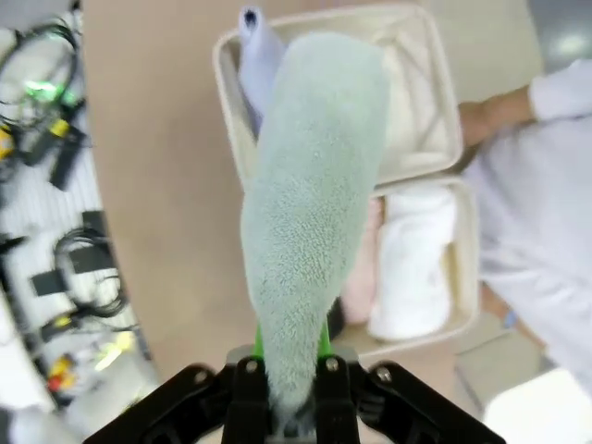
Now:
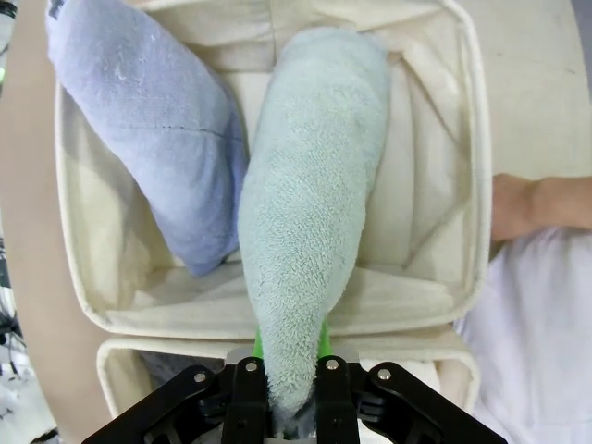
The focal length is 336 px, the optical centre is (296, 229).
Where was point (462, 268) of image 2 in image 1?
[448, 144]
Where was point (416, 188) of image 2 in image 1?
[413, 112]
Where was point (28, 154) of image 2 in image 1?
[128, 133]
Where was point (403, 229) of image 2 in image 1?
[410, 137]
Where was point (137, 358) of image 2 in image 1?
hidden
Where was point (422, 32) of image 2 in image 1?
[405, 26]
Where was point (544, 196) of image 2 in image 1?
[493, 109]
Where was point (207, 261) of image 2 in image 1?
hidden
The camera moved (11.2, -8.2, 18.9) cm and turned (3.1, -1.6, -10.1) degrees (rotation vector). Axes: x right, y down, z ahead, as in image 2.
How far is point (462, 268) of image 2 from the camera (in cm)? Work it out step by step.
Same point in image 1: (448, 144)
Lens distortion: too large to triangulate
Depth by eye ≈ 22.0 cm
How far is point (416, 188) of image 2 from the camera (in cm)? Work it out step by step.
Same point in image 1: (413, 112)
Lens distortion: too large to triangulate
Depth by eye ≈ 29.1 cm
